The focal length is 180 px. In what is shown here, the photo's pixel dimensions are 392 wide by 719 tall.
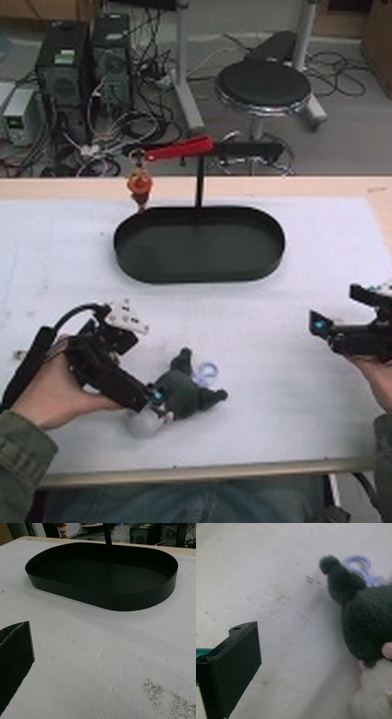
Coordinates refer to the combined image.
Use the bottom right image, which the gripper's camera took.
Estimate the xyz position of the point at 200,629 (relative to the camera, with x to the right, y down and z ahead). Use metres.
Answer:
(-0.078, 0.007, 0.162)

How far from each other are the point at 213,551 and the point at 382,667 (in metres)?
0.187

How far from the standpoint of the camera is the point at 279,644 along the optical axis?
0.155 m

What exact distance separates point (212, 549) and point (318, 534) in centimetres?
10.8

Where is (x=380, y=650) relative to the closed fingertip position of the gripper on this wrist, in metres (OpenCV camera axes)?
(0.035, 0.014, 0.007)

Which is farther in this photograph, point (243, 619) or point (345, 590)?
point (243, 619)

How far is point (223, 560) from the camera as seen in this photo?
18.3 cm

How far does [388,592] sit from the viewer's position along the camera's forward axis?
0.394ft

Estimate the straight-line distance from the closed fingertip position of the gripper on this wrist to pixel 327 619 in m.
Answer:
0.050

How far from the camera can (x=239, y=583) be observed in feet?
0.572

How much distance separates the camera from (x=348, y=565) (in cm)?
17.4

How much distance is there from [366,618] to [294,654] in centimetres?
6.7

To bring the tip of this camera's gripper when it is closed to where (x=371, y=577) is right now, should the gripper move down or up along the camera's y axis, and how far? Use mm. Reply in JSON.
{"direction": "up", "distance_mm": 51}

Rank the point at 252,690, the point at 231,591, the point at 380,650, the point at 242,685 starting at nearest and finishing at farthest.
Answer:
the point at 242,685 → the point at 380,650 → the point at 252,690 → the point at 231,591

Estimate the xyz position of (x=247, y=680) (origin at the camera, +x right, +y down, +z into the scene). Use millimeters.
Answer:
(-21, 28, 87)

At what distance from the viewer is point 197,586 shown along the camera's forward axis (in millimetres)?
175

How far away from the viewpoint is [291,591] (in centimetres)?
17.0

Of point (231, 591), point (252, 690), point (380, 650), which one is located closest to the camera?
point (380, 650)

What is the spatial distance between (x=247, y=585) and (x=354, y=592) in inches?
3.92

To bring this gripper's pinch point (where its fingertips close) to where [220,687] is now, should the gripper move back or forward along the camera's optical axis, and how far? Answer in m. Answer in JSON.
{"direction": "back", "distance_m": 0.045}

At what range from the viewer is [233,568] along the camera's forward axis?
18.0 centimetres

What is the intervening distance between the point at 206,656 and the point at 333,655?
10.6 cm

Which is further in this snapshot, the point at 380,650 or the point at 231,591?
the point at 231,591

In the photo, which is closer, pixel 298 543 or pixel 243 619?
pixel 243 619

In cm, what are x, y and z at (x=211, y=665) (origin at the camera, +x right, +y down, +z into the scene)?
(-2.7, 1.5, 6.3)

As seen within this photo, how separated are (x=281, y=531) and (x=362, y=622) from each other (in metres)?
0.135

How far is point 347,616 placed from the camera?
0.126m
